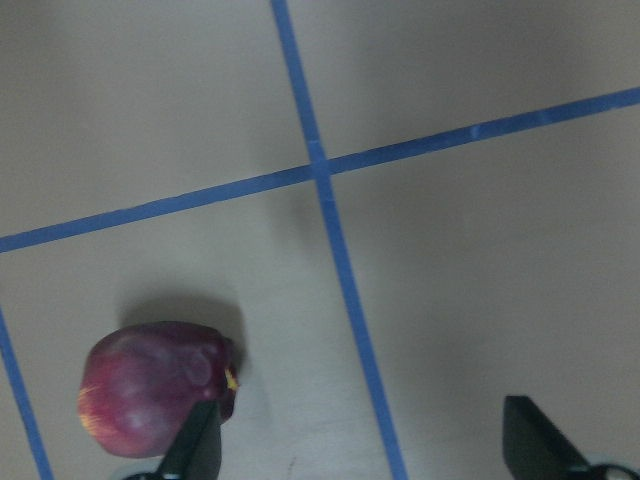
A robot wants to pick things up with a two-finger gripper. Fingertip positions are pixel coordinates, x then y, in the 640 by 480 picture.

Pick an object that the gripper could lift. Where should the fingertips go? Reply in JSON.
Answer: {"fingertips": [[97, 318], [205, 422]]}

